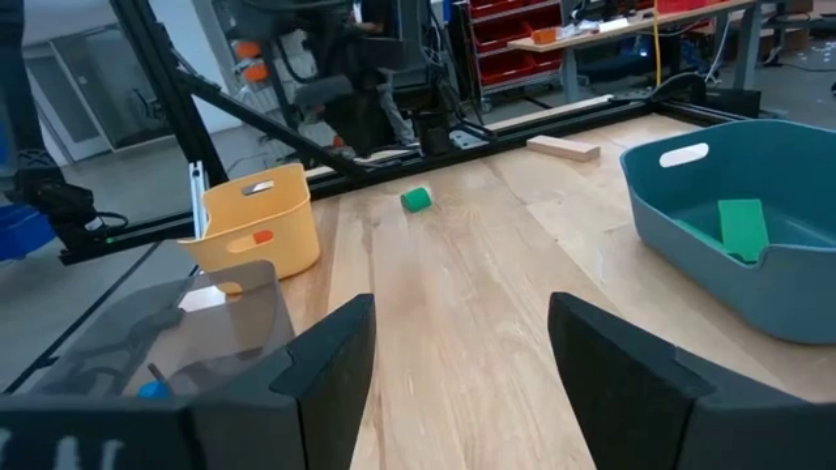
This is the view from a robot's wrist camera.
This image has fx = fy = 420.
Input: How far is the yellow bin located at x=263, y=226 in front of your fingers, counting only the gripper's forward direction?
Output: around 31.0 centimetres
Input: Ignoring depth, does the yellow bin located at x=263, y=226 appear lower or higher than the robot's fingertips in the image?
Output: higher
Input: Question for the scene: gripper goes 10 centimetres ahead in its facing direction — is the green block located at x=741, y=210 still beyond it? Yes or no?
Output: yes
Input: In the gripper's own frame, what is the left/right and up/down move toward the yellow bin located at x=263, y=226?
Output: left: 17.1 centimetres, then down: 8.6 centimetres
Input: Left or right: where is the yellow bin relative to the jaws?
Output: left
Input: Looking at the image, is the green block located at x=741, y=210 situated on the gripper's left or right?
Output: right
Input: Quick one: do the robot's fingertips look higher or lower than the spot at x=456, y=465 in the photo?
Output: higher
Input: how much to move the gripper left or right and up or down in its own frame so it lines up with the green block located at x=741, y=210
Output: right: 26.0 centimetres, then down: 4.7 centimetres
